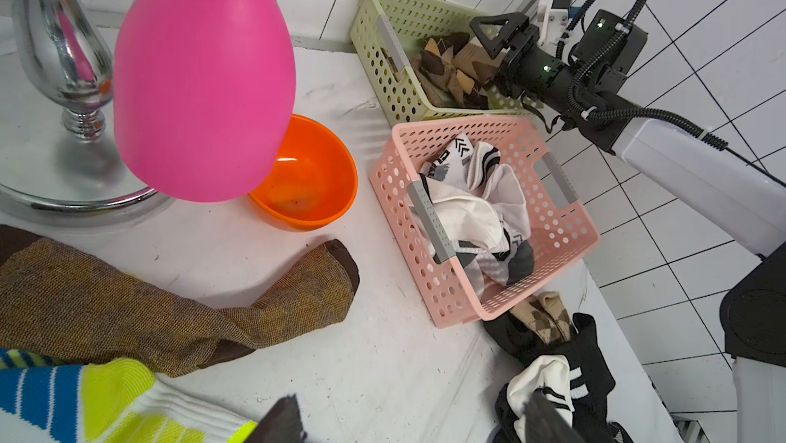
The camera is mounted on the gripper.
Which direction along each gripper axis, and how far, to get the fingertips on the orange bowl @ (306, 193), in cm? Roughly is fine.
The TCP reaches the orange bowl @ (306, 193) after a tool-frame translation of 10 centimetres to the left, 7 centimetres down and 27 centimetres forward.
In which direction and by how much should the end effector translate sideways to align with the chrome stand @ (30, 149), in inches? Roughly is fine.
The sideways correction needed to align the end effector with the chrome stand @ (30, 149) is 10 inches to the left.
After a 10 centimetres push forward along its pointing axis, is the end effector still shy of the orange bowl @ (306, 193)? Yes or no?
Yes.
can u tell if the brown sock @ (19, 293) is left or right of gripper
From the hand's current position, the brown sock @ (19, 293) is to the left.
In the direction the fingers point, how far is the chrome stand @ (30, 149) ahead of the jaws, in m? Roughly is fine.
Projected onto the approach axis, the distance from the fingertips to the chrome stand @ (30, 149) comes to 0.18 metres.
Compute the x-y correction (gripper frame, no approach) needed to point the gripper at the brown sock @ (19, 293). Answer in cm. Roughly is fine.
To center the brown sock @ (19, 293) on the tool axis, the gripper moves 22 centimetres to the left and 4 centimetres down.
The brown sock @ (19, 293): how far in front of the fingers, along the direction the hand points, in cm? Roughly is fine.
The fingertips would draw level with the brown sock @ (19, 293) after a forward move of 10 centimetres.
